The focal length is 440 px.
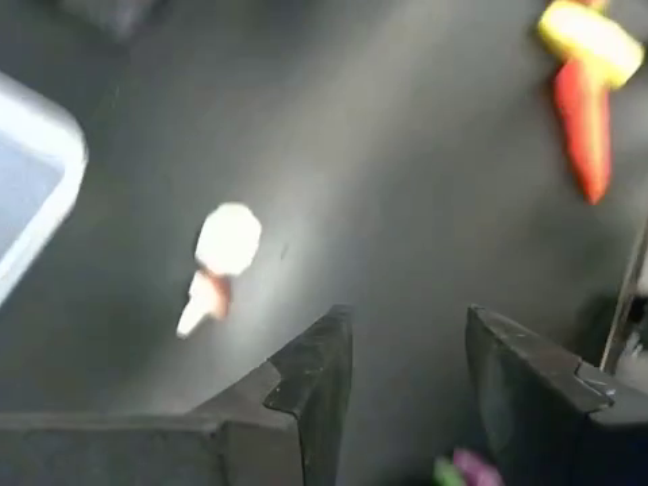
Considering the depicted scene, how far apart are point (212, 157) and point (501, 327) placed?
0.850 feet

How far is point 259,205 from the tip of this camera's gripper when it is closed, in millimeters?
224

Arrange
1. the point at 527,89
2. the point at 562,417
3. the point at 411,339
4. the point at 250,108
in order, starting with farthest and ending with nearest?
1. the point at 527,89
2. the point at 411,339
3. the point at 250,108
4. the point at 562,417

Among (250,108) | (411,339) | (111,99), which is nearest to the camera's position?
(111,99)

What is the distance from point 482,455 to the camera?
0.365m

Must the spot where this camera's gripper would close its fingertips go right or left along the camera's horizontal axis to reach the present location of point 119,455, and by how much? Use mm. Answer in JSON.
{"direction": "left", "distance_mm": 39}

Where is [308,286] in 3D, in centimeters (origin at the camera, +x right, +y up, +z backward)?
(-1.0, -3.2, -32.4)

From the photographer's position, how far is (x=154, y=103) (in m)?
0.299

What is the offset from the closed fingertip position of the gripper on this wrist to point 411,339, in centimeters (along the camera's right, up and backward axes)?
(4.9, -5.9, -24.3)

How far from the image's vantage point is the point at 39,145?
27.3 centimetres

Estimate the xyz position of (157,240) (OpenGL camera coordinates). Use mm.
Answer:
(-106, 1, -293)

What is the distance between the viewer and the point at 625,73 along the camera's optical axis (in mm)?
429

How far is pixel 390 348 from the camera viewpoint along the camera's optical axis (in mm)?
343

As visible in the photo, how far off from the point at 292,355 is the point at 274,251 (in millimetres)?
242

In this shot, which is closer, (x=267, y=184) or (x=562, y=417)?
(x=562, y=417)

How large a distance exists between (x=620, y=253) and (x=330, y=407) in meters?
0.499

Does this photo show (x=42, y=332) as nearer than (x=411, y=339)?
Yes

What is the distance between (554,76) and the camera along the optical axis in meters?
0.435

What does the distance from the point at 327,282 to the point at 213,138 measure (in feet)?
0.425

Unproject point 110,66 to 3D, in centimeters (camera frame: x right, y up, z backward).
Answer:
(-13.4, 11.1, -29.1)

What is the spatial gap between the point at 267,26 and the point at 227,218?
14.8 cm

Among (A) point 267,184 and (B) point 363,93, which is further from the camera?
(B) point 363,93

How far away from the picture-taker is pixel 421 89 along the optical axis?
374mm

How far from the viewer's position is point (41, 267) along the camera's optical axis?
27.0cm

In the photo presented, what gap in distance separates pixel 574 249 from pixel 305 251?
290mm

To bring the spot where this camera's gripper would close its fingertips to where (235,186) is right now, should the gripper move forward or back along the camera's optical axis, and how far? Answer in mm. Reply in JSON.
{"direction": "forward", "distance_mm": 204}

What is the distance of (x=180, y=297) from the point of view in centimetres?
29.4
